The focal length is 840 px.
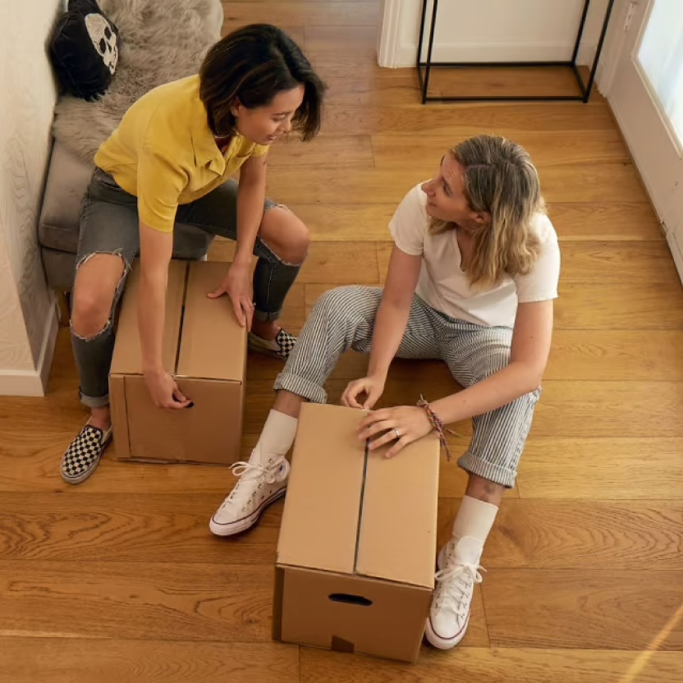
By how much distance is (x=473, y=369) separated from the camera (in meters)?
1.67

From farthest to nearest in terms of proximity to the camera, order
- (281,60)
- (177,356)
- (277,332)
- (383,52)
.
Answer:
(383,52)
(277,332)
(177,356)
(281,60)

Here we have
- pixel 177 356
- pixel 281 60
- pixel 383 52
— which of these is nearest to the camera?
pixel 281 60

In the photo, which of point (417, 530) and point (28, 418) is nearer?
point (417, 530)

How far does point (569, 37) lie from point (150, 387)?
2043 millimetres

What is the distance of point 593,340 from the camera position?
2.06 m

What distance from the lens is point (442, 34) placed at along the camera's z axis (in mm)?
2791

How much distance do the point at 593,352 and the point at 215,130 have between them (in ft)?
3.60

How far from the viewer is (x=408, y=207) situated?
5.25 feet

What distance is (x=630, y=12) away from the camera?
262 cm

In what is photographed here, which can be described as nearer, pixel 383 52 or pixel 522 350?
pixel 522 350

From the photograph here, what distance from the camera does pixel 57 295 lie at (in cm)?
192

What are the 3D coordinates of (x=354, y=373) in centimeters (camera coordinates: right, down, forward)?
(3, 7, 195)

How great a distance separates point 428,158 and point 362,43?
2.21 ft

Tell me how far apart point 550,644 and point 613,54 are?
1.97m

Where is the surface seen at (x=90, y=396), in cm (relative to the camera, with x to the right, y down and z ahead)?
(-52, 11, 172)

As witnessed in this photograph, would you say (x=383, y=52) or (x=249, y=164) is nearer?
(x=249, y=164)

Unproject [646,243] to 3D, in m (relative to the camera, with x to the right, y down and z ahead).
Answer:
(0.84, -0.27, 2.31)

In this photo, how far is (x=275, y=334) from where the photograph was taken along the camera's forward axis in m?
1.94

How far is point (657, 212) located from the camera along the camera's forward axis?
2383mm

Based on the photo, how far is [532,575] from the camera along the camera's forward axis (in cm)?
163

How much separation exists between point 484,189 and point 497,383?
0.36 metres

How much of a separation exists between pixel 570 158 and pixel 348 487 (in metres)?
1.61
